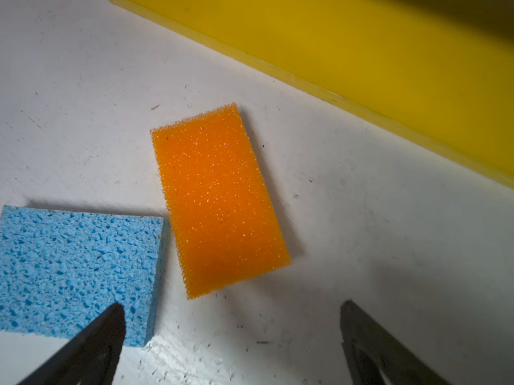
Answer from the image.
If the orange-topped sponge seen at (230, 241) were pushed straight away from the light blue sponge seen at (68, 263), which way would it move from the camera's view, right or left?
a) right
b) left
a

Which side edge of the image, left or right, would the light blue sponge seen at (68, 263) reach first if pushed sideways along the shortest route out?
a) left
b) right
a

